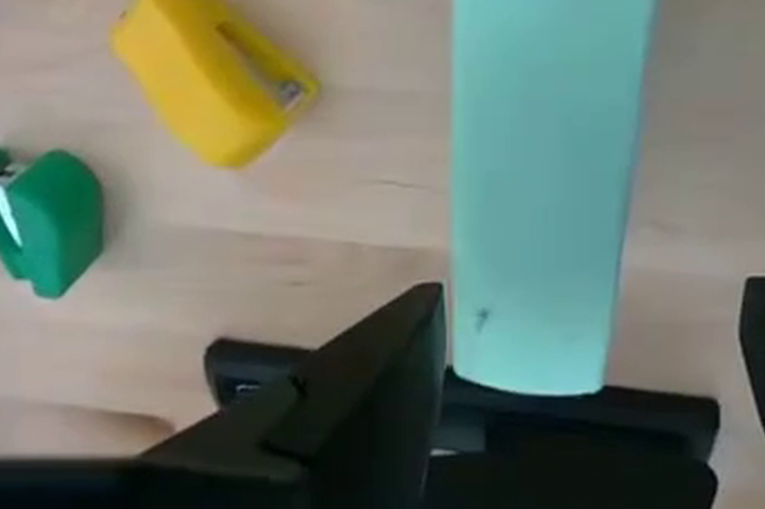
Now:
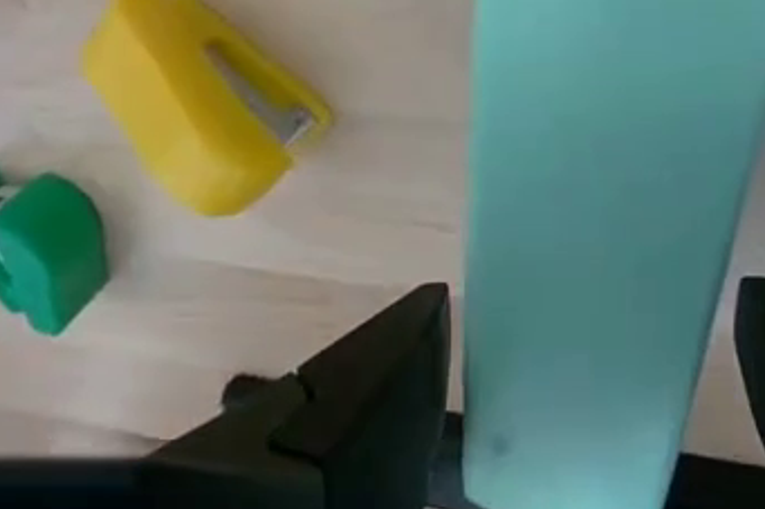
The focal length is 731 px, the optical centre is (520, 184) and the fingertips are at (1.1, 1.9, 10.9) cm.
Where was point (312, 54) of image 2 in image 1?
[305, 37]
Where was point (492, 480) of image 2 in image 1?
[474, 349]
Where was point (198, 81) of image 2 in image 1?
[214, 56]
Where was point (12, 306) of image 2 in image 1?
[17, 273]
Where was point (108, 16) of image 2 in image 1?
[138, 2]
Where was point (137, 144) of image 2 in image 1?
[160, 108]
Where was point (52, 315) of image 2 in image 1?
[57, 279]
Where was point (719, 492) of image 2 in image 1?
[649, 415]
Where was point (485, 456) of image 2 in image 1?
[469, 323]
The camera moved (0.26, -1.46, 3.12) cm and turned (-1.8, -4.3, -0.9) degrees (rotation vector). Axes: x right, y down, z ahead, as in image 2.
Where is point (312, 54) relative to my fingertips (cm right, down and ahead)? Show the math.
Match in image 1: (305, 37)
Lens distortion: small
Corrected for the turn = (305, 37) rotated by (1.8, 4.3, 0.9) degrees = (365, 13)
Disparity in x = 365 - 312 = 53 px
Pixels from centre = 365 - 520 = -155 px
Depth = (focal length * move right - pixels from centre * move ahead) / disparity = (731 * 0.26 - (-155) * 3.12) / 53 = (190.06 - (-483.6)) / 53 = 673.66 / 53 = 12.7 cm
Right of the camera = (x - centre x) * depth / focal length = (312 - 520) * 12.7 / 731 = -3.6 cm
Down from the camera = (y - centre y) * depth / focal length = (54 - 184) * 12.7 / 731 = -2.3 cm
From the fingertips = (right, down, depth) - fingertips = (-3.6, -2.3, 12.7) - (1.1, 1.9, 10.9) = (-4.7, -4.2, 1.8) cm
If I closed now, would that point be between the fingertips? no
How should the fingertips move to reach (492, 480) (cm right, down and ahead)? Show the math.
Match in image 1: (474, 349)
Lens distortion: small
Corrected for the turn = (474, 349) rotated by (1.8, 4.3, 0.9) degrees = (527, 324)
Disparity in y = 324 - 480 = -156 px
Pixels from centre = 324 - 184 = 140 px
Depth = (focal length * move down - pixels from centre * move ahead) / disparity = (731 * (-1.46) - 140 * 3.12) / (-156) = (-1067.26 - 436.8) / (-156) = -1504.06 / (-156) = 9.6 cm
Right of the camera = (x - centre x) * depth / focal length = (492 - 520) * 9.6 / 731 = -0.4 cm
Down from the camera = (y - centre y) * depth / focal length = (480 - 184) * 9.6 / 731 = 3.9 cm
From the fingertips = (right, down, depth) - fingertips = (-0.4, 3.9, 9.6) - (1.1, 1.9, 10.9) = (-1.5, 2.0, -1.3) cm
If I closed now, would that point be between the fingertips? maybe
